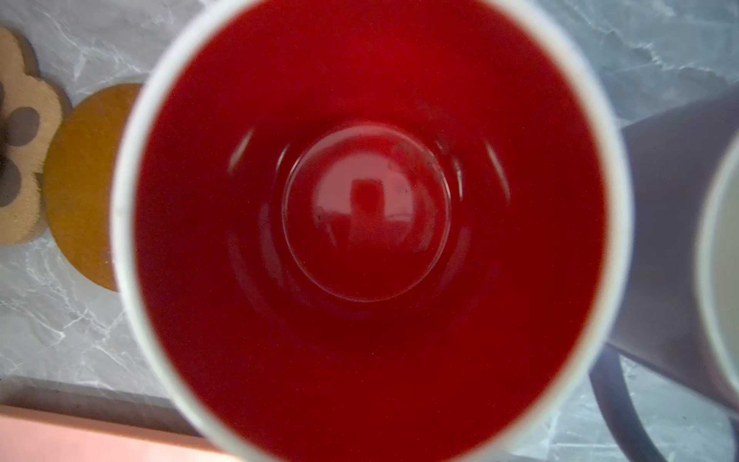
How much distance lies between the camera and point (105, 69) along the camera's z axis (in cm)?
15.5

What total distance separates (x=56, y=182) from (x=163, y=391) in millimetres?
128

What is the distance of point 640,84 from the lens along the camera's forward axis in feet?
0.466

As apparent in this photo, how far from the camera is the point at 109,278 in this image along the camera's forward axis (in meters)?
0.146

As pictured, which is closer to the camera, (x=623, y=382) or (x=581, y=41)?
(x=623, y=382)

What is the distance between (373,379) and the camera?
7.1 cm

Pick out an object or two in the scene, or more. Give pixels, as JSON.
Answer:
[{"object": "lavender mug", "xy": [672, 223]}]

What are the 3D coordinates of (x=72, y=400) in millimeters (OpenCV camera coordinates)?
(-178, 103, 160)

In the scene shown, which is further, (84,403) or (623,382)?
(84,403)

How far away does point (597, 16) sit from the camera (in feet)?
0.467

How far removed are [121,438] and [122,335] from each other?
0.188 ft

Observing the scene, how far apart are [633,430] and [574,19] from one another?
0.610 feet

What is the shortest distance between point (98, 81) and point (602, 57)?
0.291 metres

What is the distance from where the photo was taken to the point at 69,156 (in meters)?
0.145

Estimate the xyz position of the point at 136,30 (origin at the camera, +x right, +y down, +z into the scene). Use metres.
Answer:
(-0.133, -0.107, 0.154)

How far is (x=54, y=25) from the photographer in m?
0.156

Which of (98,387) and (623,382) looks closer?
(623,382)

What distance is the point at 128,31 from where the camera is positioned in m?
0.154
